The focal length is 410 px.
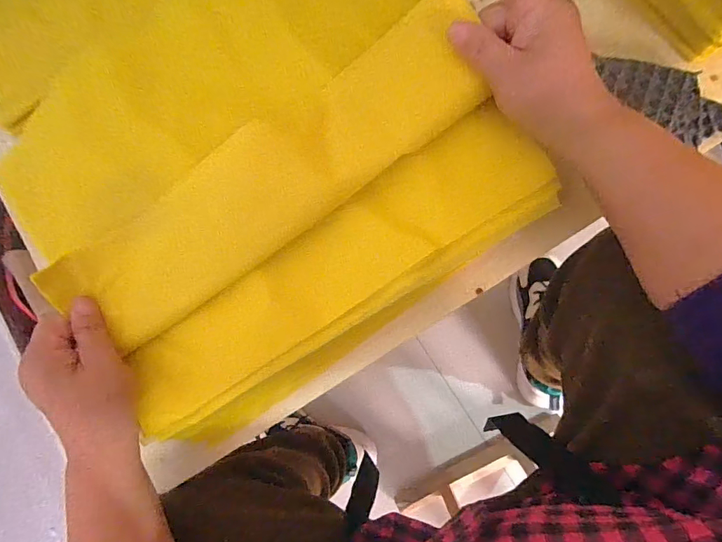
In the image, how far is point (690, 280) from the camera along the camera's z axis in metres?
0.248

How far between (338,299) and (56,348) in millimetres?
199

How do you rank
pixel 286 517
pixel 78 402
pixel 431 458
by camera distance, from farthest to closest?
pixel 431 458 → pixel 286 517 → pixel 78 402

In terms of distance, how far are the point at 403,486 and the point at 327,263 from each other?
591mm

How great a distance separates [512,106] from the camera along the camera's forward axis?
0.903 feet

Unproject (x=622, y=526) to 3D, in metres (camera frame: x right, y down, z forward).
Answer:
(0.118, 0.116, 0.180)

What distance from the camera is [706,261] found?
0.240 m

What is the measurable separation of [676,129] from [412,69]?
0.214 metres

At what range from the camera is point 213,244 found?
30.3 cm

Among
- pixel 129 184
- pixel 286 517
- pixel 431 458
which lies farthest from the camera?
pixel 431 458

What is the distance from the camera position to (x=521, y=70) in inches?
10.61

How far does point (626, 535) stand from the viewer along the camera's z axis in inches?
6.90

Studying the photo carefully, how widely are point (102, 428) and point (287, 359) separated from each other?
0.440ft

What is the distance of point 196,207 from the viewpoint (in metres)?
0.303

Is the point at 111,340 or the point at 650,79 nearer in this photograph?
the point at 111,340

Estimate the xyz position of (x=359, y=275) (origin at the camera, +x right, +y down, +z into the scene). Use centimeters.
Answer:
(-0.1, 0.4, 29.6)

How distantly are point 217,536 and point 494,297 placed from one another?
58.8cm

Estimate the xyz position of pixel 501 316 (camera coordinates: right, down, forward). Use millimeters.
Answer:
(256, 85, 751)

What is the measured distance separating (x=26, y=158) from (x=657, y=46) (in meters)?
0.540

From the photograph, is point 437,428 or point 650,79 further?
point 437,428

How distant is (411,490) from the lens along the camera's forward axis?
28.06 inches

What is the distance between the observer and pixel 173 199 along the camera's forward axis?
0.307 metres

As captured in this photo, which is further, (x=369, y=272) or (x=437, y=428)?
(x=437, y=428)
